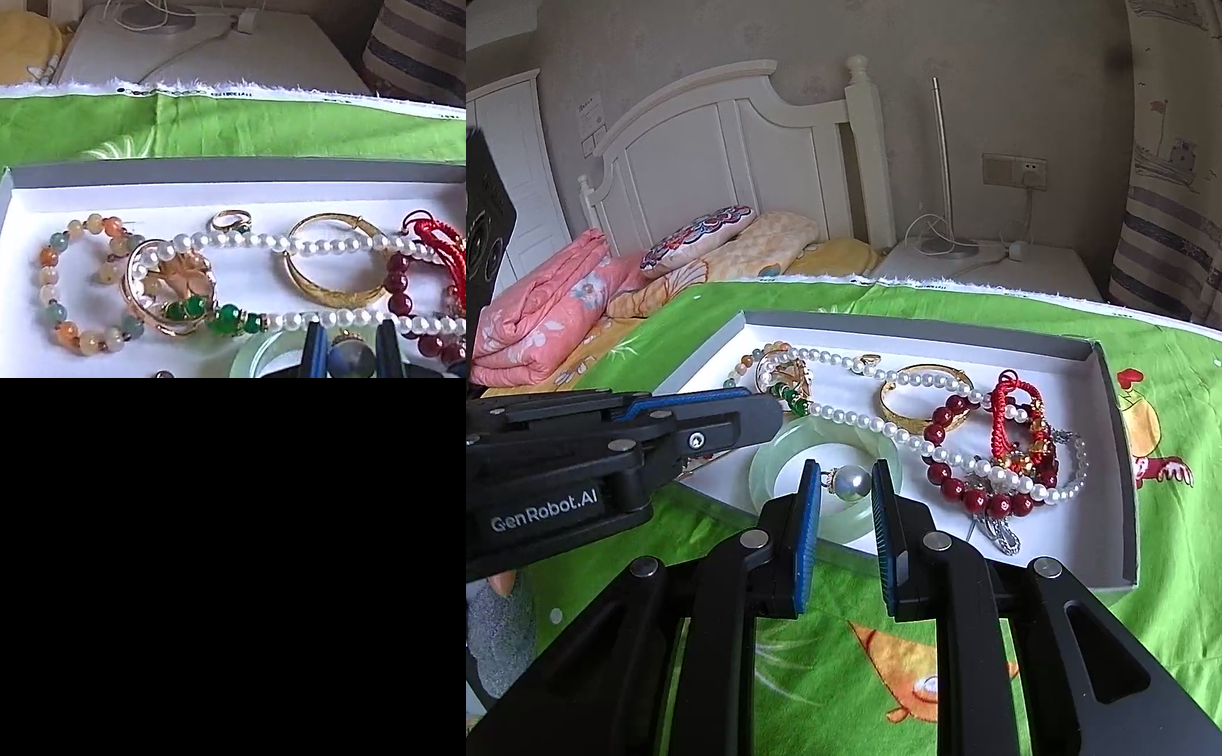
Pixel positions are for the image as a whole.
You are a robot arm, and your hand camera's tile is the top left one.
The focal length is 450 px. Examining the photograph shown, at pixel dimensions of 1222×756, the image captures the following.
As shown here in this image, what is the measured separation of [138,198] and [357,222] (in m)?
0.121

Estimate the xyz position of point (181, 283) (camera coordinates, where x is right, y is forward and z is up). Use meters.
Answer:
(-0.021, 0.179, -0.038)

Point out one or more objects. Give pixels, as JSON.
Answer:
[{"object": "gold bangle", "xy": [336, 296]}]

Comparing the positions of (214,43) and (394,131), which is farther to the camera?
(214,43)

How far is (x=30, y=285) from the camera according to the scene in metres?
0.193

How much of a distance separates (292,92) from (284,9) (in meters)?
0.709

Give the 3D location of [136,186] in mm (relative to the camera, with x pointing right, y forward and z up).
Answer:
(-51, 233, 2)

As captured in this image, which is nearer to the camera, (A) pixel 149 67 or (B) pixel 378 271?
(B) pixel 378 271

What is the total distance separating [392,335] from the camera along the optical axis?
4.15 inches

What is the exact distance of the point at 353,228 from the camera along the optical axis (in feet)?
0.804

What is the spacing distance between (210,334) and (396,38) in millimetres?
700

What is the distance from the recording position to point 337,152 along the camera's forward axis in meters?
0.307

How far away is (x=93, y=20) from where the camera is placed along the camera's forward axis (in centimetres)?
82.3

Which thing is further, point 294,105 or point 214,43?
point 214,43

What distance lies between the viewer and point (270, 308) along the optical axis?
20.1cm

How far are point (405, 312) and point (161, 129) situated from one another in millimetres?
189

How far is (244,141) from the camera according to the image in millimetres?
301

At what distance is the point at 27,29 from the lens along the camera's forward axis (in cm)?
76.2
